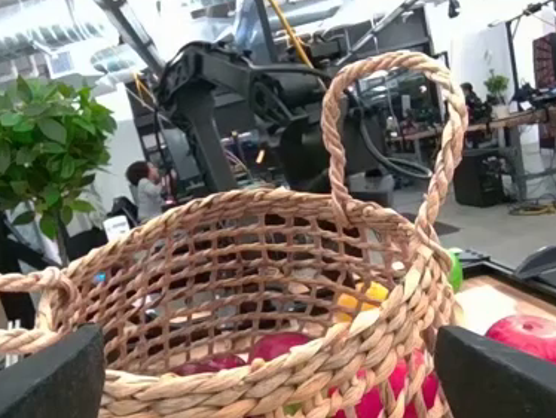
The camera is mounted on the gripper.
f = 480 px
Prompt: Should the hand be moved left or right to match up with the red apple at <531, 333>?
Response: right

Prompt: Find the distance between the basket at <247, 250> and the camera. Give it in centimeters.
Response: 47.3

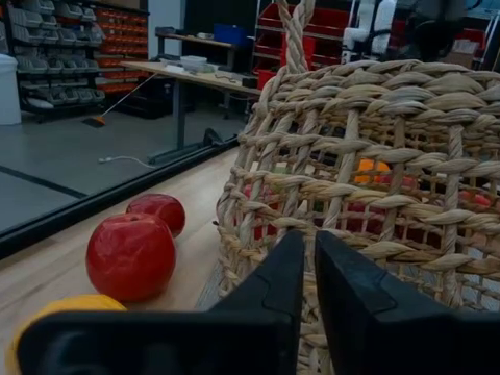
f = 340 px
Prompt: Should the hand be moved left or right to match up with the red apple at <130, 255>?
Response: left

Prompt: Find the distance between the red apple at <130, 255> and the camera. Give it in centimeters.
Response: 28.4

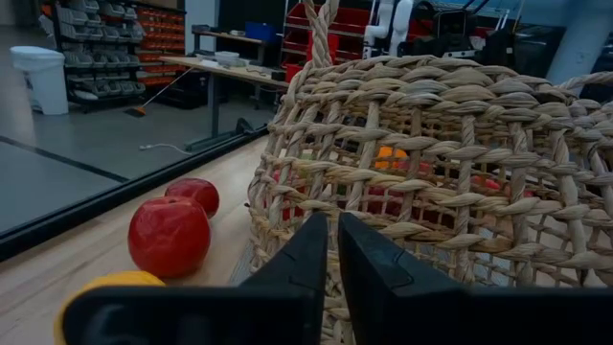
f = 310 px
Prompt: Should the hand be moved left or right to match up with the red apple at <169, 235>?
Response: left

Prompt: Find the distance between the red apple at <169, 235> and the camera. Give it in centimeters.
Response: 28.3

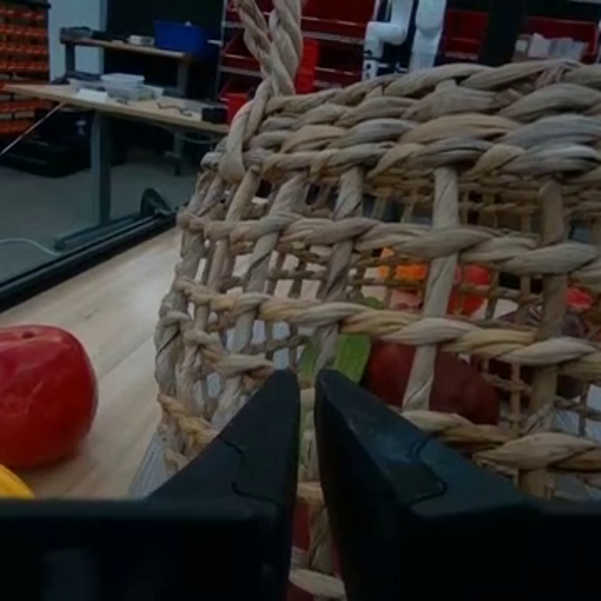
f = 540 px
Prompt: Should the hand be moved left or right to match up with the glossy red tomato at <24, 391>?
Response: left

Prompt: Find the distance between the glossy red tomato at <24, 391> and the camera. Give it in centimeters.
Response: 29.6

